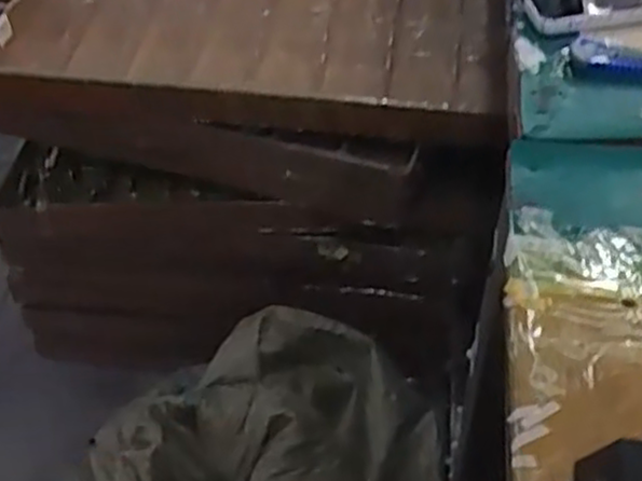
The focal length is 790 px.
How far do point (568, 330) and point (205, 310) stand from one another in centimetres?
81.9

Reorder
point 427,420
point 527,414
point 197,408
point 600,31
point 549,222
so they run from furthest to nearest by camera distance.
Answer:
point 427,420
point 197,408
point 600,31
point 549,222
point 527,414

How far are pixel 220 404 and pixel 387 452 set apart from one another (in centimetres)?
19.7

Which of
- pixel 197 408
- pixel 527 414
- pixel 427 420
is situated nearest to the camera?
pixel 527 414

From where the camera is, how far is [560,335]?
0.390 metres

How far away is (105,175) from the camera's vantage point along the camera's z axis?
1064 mm

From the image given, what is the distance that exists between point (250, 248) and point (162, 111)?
226mm

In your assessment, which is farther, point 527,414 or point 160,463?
point 160,463

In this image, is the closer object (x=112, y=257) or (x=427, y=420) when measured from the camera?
(x=427, y=420)

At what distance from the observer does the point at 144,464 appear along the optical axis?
0.820m

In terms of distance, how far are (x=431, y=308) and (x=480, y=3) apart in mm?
407

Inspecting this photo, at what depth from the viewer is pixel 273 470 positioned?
2.649ft

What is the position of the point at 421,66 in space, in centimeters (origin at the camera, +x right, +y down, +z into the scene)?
(12.6, -21.8, 99.3)

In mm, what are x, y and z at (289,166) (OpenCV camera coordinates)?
(-36, -86, 928)

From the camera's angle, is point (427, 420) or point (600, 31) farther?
point (427, 420)

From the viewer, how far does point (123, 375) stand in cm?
133.0

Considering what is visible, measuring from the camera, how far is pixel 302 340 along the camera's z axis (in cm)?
96.8

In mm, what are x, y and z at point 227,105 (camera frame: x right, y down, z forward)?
(-106, -153, 905)

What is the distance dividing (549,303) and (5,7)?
86.6cm

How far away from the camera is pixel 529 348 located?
39.0 centimetres

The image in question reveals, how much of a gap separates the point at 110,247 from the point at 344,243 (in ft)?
1.031

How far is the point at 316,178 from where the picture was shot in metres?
0.932

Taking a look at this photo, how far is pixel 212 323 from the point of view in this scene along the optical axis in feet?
3.852
